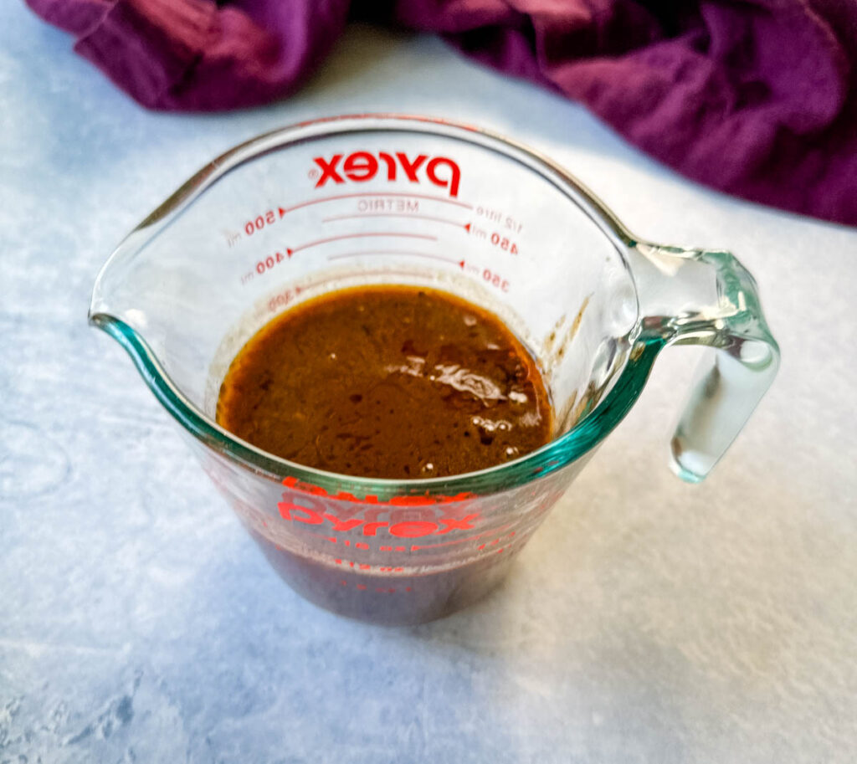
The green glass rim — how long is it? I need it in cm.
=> approx. 11.6 cm
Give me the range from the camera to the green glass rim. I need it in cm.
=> approx. 24.8 cm
